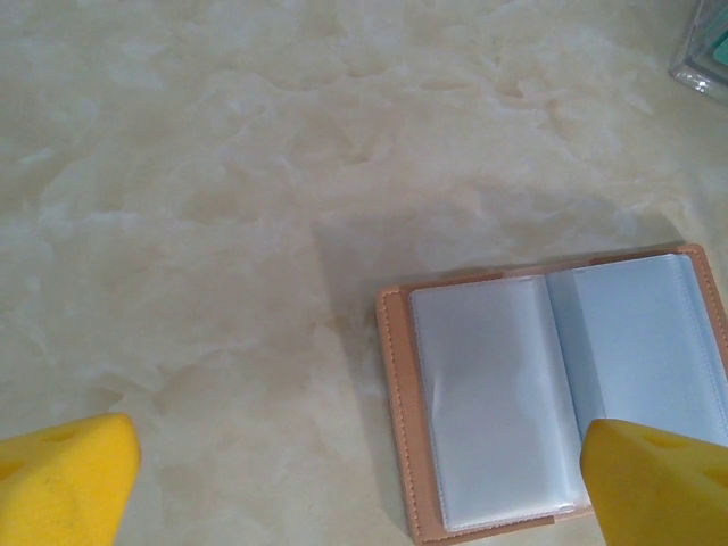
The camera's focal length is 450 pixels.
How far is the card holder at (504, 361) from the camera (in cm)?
18.6
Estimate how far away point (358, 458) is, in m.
0.180
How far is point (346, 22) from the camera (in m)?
0.219
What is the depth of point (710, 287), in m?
0.209
